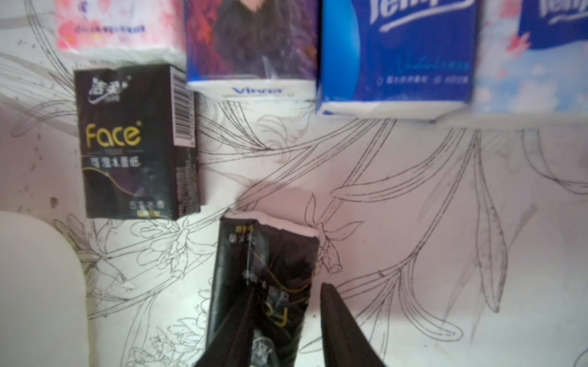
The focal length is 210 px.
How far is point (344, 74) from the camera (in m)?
0.073
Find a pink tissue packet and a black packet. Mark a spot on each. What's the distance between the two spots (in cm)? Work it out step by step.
Pink tissue packet: pixel (117, 32), depth ~ 7.9 cm
Black packet: pixel (135, 102), depth ~ 8.5 cm
Gap in the image plane ~ 2.3 cm
Depth gap = 8.5 - 7.9 = 0.6 cm
Total distance = sqrt(gap in the image plane**2 + depth gap**2) = sqrt(2.3**2 + 0.6**2) = 2.4 cm
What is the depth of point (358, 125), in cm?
10.0
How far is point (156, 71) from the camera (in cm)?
8.5
